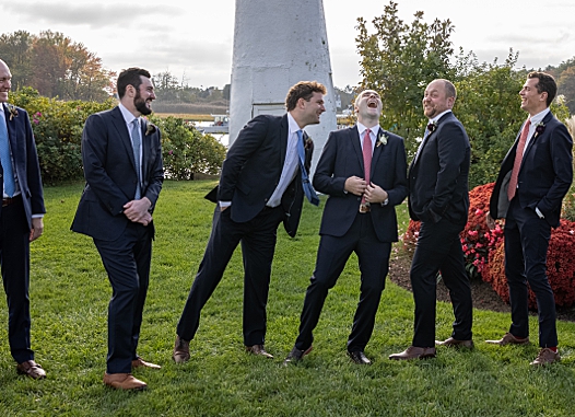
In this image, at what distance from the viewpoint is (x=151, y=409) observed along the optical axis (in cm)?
436

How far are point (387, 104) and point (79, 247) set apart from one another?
9621 millimetres

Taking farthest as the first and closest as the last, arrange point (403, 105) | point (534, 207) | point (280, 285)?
point (403, 105) > point (280, 285) > point (534, 207)

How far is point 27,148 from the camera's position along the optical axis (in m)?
5.04

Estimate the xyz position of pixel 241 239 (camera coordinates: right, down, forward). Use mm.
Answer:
(-363, 244, 5457)

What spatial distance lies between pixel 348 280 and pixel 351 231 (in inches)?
112

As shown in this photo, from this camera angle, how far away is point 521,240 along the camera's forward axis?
5223 millimetres

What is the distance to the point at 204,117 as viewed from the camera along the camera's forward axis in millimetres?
55747

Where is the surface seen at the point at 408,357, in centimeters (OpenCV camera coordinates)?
(96, 117, 525)

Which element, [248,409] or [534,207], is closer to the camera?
[248,409]

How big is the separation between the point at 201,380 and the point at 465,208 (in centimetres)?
236

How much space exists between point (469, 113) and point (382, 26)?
228 inches

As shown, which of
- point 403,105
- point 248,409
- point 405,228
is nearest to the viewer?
point 248,409

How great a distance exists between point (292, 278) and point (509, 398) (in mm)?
3939

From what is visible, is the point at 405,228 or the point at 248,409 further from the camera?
the point at 405,228

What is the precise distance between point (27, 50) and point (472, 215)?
131ft

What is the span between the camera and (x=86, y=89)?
43.1 m

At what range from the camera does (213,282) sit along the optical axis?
17.6 ft

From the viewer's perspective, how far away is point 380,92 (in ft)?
55.7

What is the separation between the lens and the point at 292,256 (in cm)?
926

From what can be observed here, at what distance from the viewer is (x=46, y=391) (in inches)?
186

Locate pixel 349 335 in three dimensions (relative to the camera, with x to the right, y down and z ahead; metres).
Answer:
(0.53, 1.08, 5.72)

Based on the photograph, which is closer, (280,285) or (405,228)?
(280,285)
